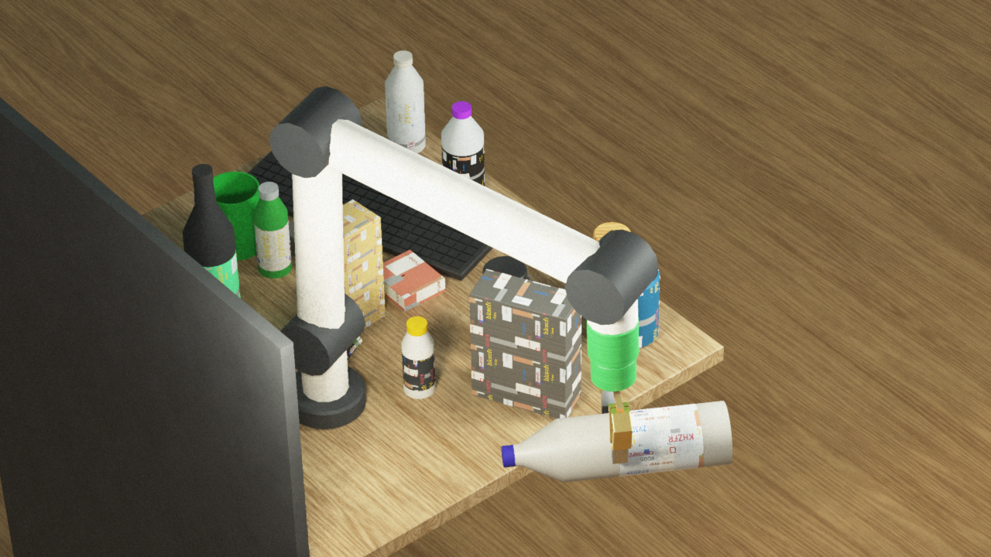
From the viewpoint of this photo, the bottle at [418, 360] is 4.24 meters away.
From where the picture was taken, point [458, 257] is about 4.52 meters away.
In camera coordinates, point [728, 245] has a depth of 5.68 meters.
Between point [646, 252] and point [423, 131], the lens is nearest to point [646, 252].
